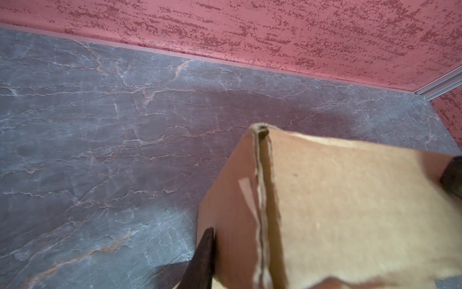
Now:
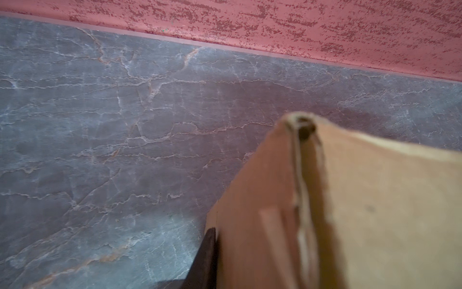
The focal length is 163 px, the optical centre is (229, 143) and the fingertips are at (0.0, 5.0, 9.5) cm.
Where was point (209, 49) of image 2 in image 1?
[197, 61]
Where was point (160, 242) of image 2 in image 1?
[157, 232]
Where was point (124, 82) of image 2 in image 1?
[120, 91]
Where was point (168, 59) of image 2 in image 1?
[160, 70]
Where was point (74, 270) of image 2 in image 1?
[77, 259]
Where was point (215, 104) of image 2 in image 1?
[204, 110]
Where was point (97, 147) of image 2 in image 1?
[96, 149]
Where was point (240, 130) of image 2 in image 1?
[226, 132]
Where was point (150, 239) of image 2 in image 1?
[148, 229]
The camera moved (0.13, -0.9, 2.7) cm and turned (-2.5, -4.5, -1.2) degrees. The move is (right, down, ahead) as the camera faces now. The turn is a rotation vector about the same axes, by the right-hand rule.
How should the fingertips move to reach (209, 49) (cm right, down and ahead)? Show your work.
Same point in image 1: (197, 61)
Lens distortion: small
With the camera's turn undone = (197, 61) rotated by (2.5, 4.5, 1.2) degrees = (211, 52)
Shift in y = 52 - 49 = 3 px, too small to triangulate
Depth ≈ 25.1 cm
Right of the camera ≈ -3.1 cm
Down from the camera ≈ -13.6 cm
From the fingertips = (right, down, depth) - fingertips = (-3.1, -13.6, 25.1) - (0.0, 5.0, 9.5) = (-3.1, -18.6, 15.6) cm
Between the fingers? no
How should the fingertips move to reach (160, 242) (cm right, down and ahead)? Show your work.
Same point in image 1: (157, 232)
Lens distortion: small
With the camera's turn undone = (157, 232) rotated by (2.5, 4.5, 1.2) degrees = (172, 219)
Shift in y = 219 - 242 = -23 px
Pixels from centre = 219 - 143 = 76 px
Depth = (focal length * move down - pixels from centre * move ahead) / shift = (163 * (-0.9) - 76 * 2.7) / (-23) = (-146.7 - 205.2) / (-23) = -351.9 / (-23) = 15.3 cm
Right of the camera ≈ -6.5 cm
Down from the camera ≈ 8.7 cm
From the fingertips = (right, down, depth) - fingertips = (-6.5, 8.7, 15.3) - (0.0, 5.0, 9.5) = (-6.5, 3.7, 5.8) cm
Between the fingers? no
